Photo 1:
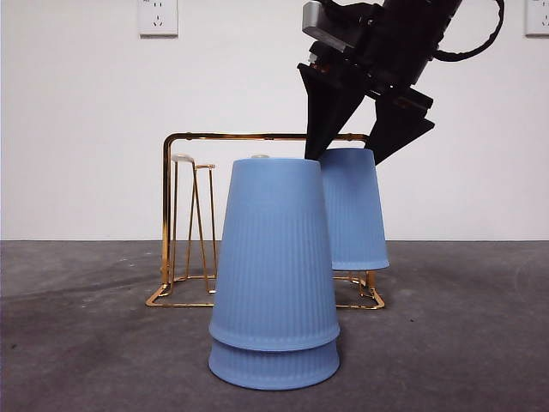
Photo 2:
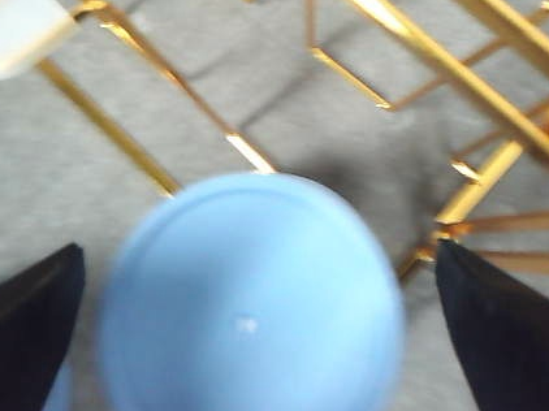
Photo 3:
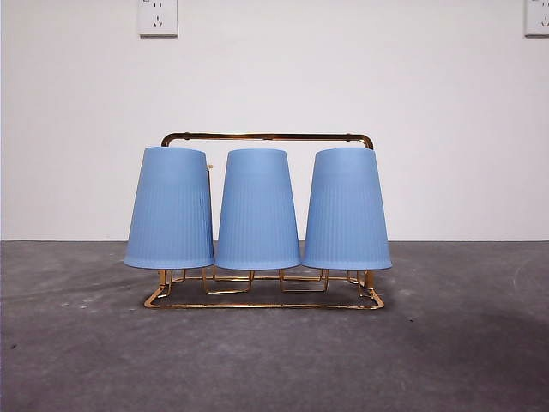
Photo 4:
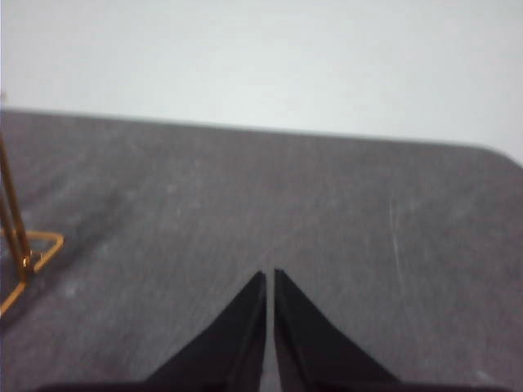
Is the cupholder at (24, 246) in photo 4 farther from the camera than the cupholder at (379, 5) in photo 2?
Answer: yes
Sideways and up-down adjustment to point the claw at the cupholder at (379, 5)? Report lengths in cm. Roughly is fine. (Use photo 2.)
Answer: 2 cm right; 6 cm up
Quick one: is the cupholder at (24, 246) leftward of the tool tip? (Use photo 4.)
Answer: yes
